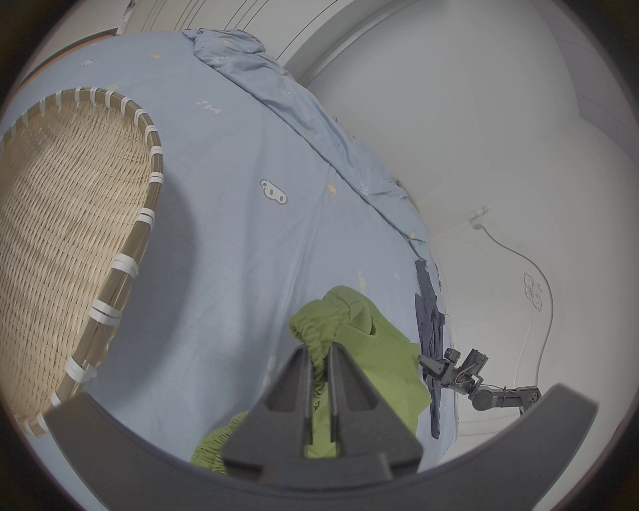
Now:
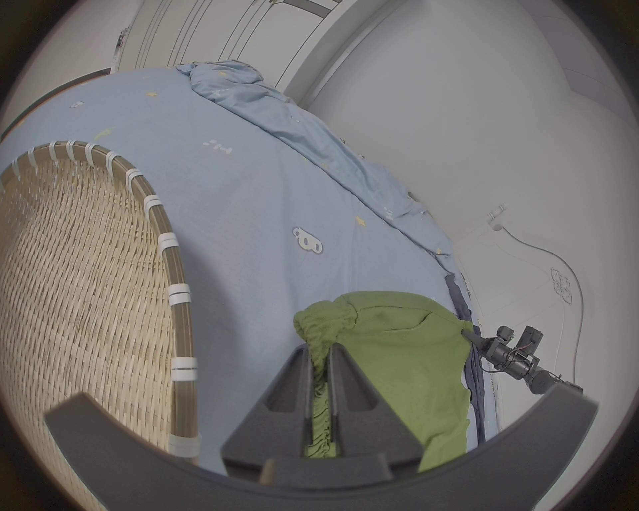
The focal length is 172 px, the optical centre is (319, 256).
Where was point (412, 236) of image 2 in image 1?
[386, 215]
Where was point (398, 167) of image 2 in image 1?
[390, 154]
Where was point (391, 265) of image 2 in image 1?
[355, 233]
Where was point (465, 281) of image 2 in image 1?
[438, 272]
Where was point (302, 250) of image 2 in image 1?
[266, 198]
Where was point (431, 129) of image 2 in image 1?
[428, 123]
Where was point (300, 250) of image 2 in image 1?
[264, 197]
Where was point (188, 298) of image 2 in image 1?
[160, 182]
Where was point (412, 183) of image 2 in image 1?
[402, 172]
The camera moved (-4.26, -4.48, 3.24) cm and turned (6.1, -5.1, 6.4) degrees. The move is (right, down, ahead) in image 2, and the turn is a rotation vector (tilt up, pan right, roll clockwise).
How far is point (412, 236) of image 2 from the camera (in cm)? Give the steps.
Same point in image 1: (386, 215)
Lens distortion: too large to triangulate
Estimated depth ≈ 56.5 cm
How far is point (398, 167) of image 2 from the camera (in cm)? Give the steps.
Same point in image 1: (390, 154)
Lens distortion: too large to triangulate
Estimated depth ≈ 133.1 cm
